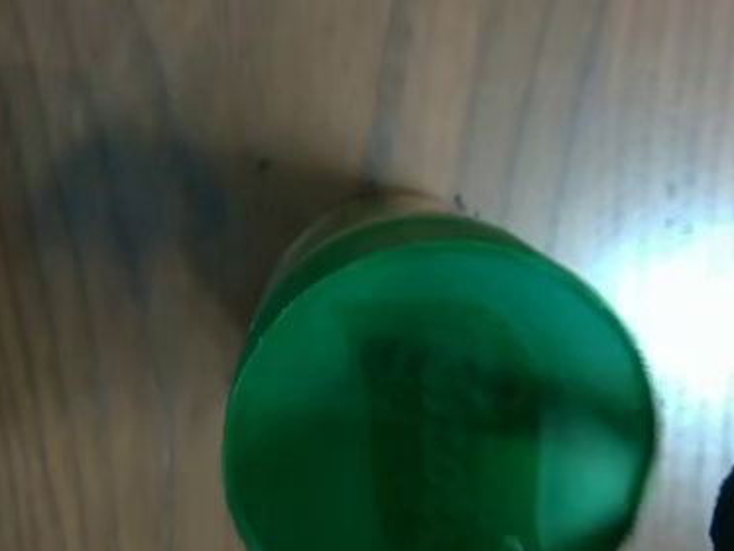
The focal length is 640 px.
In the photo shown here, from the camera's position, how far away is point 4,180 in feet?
0.532

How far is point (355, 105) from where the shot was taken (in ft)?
0.537

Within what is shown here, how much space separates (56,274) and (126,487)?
0.063 meters

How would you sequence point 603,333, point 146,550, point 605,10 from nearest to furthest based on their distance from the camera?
point 603,333, point 605,10, point 146,550

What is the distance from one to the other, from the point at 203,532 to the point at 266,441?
0.362ft

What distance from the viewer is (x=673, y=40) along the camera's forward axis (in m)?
0.165

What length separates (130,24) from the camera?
0.157 m

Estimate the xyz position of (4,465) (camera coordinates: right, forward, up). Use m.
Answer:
(-0.102, 0.177, -0.053)

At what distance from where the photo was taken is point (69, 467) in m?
0.178

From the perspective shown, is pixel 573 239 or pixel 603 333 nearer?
pixel 603 333

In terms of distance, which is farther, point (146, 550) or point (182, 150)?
point (146, 550)

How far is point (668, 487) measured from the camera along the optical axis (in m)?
0.189

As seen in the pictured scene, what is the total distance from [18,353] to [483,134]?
0.449ft

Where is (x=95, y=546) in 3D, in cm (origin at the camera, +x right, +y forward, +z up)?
(-7.9, 18.3, -7.9)

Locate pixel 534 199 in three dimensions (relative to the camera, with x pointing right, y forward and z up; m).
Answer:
(0.045, 0.171, 0.020)

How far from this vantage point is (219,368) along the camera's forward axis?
17.5cm

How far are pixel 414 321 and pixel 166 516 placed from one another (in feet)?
0.425

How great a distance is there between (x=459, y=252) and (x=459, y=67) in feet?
0.302

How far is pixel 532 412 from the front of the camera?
0.091 meters

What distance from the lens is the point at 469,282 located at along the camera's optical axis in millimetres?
88

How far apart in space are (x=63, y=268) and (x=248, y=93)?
0.219 ft

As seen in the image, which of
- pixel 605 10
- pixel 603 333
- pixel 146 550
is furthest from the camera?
pixel 146 550
